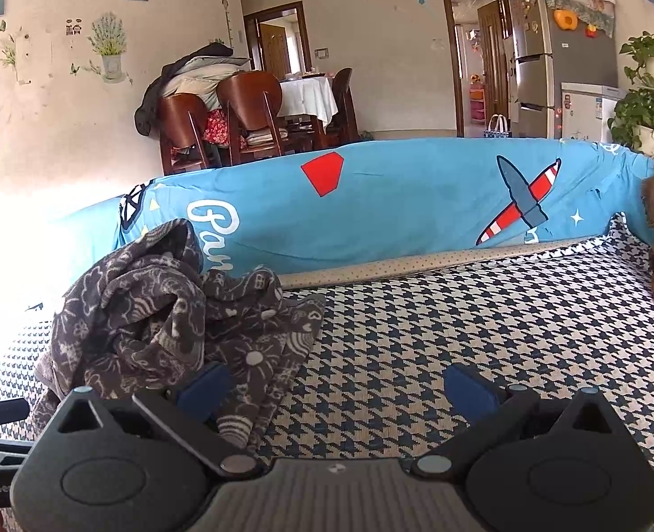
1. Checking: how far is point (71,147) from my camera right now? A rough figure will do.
4 ft.
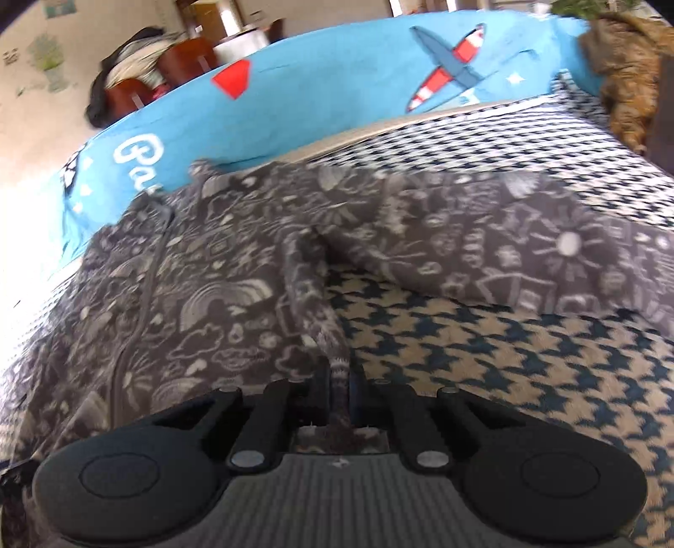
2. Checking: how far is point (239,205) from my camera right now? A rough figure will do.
1 ft.
